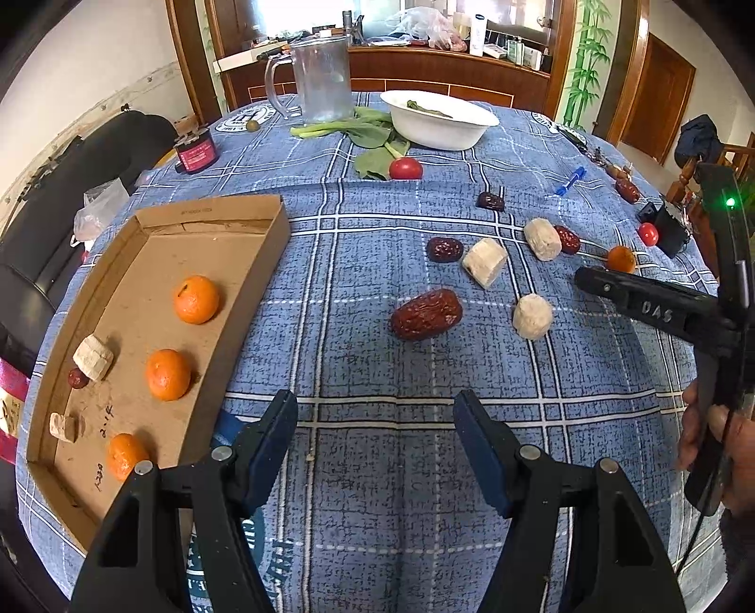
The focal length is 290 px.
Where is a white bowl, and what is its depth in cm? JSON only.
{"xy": [439, 120], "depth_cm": 25.8}
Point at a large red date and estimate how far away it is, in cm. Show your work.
Location: (426, 314)
Edges: (392, 332), (459, 300)
Span in the image = sqrt((459 - 392)^2 + (332 - 300)^2) = 74 px
Actual span ≈ 4.5 cm
Distance = focal length * actual span / span in the image = 290 * 4.5 / 74 = 17.6 cm
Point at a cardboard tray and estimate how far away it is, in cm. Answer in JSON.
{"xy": [264, 264], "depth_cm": 19.0}
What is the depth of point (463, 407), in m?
0.101
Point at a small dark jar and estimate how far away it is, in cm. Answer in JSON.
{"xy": [196, 153], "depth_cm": 30.5}
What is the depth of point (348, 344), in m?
0.179
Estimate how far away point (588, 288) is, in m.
0.178
